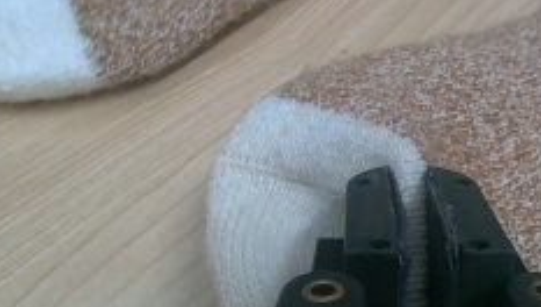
(1) Is the distance from the camera to the spot at x=166, y=156 greater than the distance to the spot at x=521, y=301? (yes/no)
Solution: Yes
(2) How much deeper does the spot at x=237, y=110 sit in the image than the spot at x=537, y=150 (m)? No need to be exact.
Solution: Just about 0.04 meters.
(3) From the camera, how far is the spot at x=400, y=108 (m)? No need to be exact.
Solution: The spot at x=400, y=108 sits about 0.13 meters away.
(4) What is the depth value of the spot at x=89, y=156 (m)? No need to be exact.
Solution: Around 0.16 meters.
(5) Let me know the depth of the spot at x=502, y=103. Give it in m. No need to be exact.
Solution: The spot at x=502, y=103 sits about 0.14 meters away.
